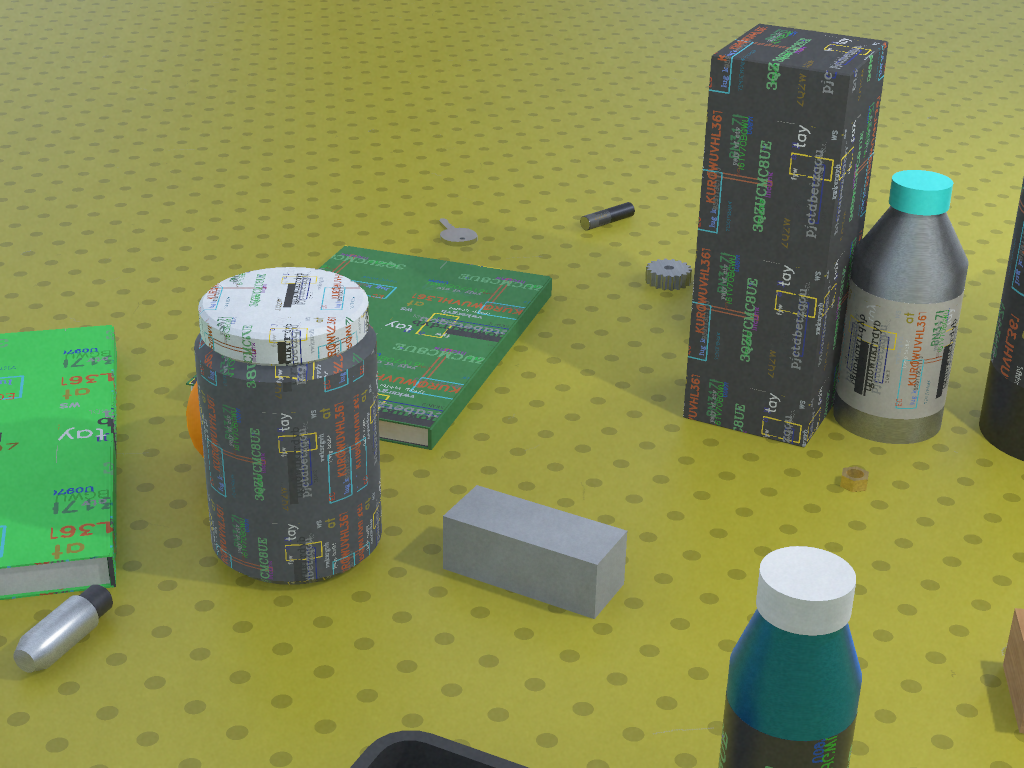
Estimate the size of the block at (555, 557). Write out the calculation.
True size: about 8.4 cm
Endpoints: (443, 523), (623, 578)
Size in pixels = sqrt((623 - 443)^2 + (578 - 523)^2) = 188 px
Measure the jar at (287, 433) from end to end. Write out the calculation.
True size: about 14.0 cm
Endpoints: (282, 267), (293, 584)
Size in pixels = sqrt((293 - 282)^2 + (584 - 267)^2) = 317 px
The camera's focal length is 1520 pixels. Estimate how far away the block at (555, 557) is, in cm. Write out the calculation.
Depth = focal length * true size / size in pixels = 1520 * 8.4 / 188 = 67.9 cm
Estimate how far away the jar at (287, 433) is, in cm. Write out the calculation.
Depth = focal length * true size / size in pixels = 1520 * 14.0 / 317 = 67.1 cm
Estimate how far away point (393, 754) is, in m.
0.558
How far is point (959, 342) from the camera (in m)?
0.908
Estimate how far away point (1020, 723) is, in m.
0.596
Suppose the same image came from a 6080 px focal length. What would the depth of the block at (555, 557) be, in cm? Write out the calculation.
Depth = focal length * true size / size in pixels = 6080 * 8.4 / 188 = 271.7 cm
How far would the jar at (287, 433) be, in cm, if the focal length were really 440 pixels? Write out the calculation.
Depth = focal length * true size / size in pixels = 440 * 14.0 / 317 = 19.4 cm
